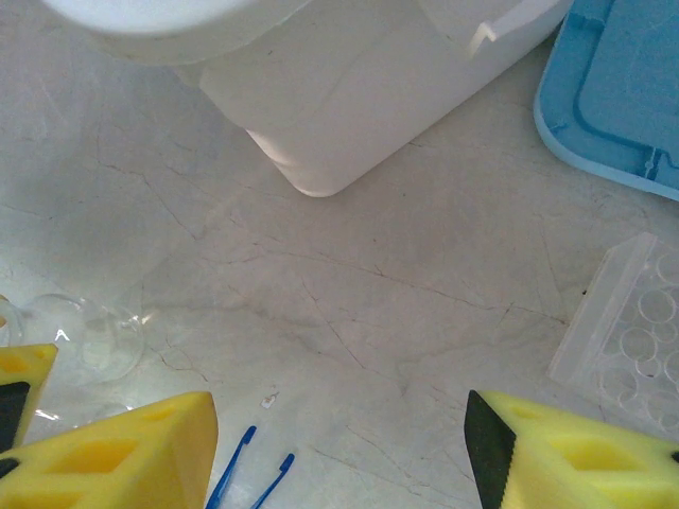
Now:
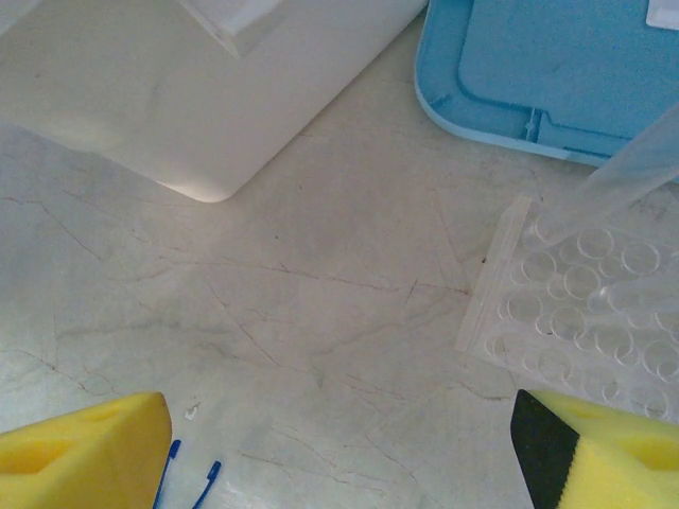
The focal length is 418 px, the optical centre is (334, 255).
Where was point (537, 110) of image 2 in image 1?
[657, 150]
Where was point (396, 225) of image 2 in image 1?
[497, 245]
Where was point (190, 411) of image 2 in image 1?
[267, 400]
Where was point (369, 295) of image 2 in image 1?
[463, 310]
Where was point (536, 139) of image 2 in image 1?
[654, 178]
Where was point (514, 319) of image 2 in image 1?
[624, 356]
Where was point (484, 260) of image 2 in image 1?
[584, 292]
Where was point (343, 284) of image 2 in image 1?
[437, 296]
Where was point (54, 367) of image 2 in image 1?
[137, 336]
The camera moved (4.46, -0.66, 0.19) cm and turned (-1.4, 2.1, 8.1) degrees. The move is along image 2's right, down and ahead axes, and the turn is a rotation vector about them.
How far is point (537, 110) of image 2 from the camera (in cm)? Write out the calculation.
Same point in image 1: (657, 150)
Lens distortion: small
Corrected for the turn = (657, 150) rotated by (1.4, -2.1, -8.1) degrees = (617, 99)
Parallax in x = 617 - 537 = 80 px
Pixels from centre = 617 - 334 = 283 px
Depth = (focal length × move right - pixels from centre × move ahead) / parallax = (418 × 4.46 - 283 × 0.19) / 80 = (1864.28 - 53.77) / 80 = 1810.51 / 80 = 22.6 cm
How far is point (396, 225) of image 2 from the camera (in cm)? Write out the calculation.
Same point in image 1: (497, 245)
Lens distortion: small
Corrected for the turn = (497, 245) rotated by (1.4, -2.1, -8.1) degrees = (476, 213)
Parallax in x = 476 - 396 = 80 px
Pixels from centre = 476 - 334 = 142 px
Depth = (focal length × move right - pixels from centre × move ahead) / parallax = (418 × 4.46 - 142 × 0.19) / 80 = (1864.28 - 26.98) / 80 = 1837.3 / 80 = 23.0 cm
